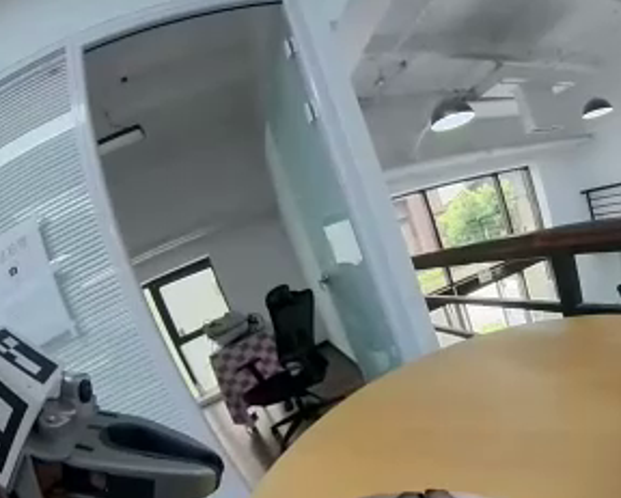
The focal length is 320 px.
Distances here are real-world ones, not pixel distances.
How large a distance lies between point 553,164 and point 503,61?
2.482 metres

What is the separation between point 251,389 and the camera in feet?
8.032

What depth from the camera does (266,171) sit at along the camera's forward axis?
4.575 meters

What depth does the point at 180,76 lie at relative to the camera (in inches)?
138.28

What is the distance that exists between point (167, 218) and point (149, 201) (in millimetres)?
309

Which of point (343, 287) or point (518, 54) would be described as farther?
point (518, 54)

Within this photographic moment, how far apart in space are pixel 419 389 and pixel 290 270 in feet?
13.160

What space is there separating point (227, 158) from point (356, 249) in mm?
3442

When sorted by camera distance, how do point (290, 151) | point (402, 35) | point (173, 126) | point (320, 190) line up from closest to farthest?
point (320, 190) < point (290, 151) < point (402, 35) < point (173, 126)

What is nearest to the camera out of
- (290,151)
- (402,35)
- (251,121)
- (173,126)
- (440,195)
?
(290,151)

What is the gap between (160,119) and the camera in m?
3.943

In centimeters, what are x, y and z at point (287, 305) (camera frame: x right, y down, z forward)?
(-18.5, 42.8, 260.4)

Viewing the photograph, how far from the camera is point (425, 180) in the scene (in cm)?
501.8

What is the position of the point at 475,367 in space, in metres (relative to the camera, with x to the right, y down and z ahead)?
(0.366, 0.265, 0.639)

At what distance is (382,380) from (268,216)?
3.968 metres

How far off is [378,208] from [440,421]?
3.439 feet

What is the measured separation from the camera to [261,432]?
108.30 inches

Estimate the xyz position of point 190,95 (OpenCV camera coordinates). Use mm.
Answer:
(-1397, -1721, 3825)

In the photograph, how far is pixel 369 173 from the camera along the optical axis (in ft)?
4.707

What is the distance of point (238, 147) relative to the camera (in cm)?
450.7

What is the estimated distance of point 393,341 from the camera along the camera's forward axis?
1.421 m

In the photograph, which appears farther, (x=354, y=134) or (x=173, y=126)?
(x=173, y=126)

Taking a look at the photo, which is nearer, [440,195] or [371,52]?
[371,52]
